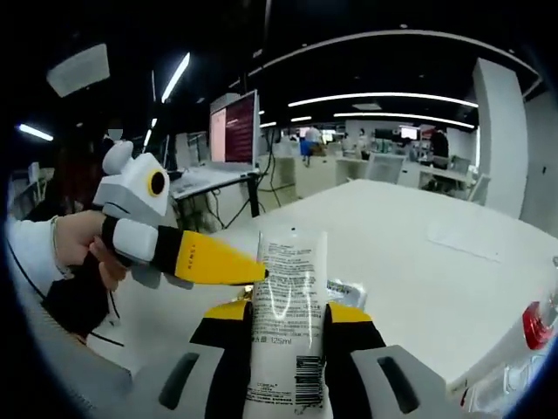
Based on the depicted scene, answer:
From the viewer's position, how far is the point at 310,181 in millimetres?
2853

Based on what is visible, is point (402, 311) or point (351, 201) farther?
point (351, 201)

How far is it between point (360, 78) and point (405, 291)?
4.698 metres

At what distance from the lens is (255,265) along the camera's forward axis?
0.351 ft

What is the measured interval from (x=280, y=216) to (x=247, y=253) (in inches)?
8.09

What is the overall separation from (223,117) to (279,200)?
101.47 inches

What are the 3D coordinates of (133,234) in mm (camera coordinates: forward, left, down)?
(79, 90, 9)

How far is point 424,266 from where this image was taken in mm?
271

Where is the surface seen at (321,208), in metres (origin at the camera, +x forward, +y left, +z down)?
(0.590, -0.104, -0.033)

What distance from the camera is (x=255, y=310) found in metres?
0.095

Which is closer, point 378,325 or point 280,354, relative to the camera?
point 280,354

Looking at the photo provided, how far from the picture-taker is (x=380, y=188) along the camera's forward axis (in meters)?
0.817

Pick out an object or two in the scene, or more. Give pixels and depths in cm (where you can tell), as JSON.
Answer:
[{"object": "red cap", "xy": [536, 327]}, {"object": "white squeeze tube", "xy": [287, 305], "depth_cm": 9.6}]

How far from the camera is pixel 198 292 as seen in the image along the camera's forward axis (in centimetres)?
25.8

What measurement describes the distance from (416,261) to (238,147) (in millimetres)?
581

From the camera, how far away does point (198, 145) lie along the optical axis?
4.445m

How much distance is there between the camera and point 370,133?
4531 millimetres
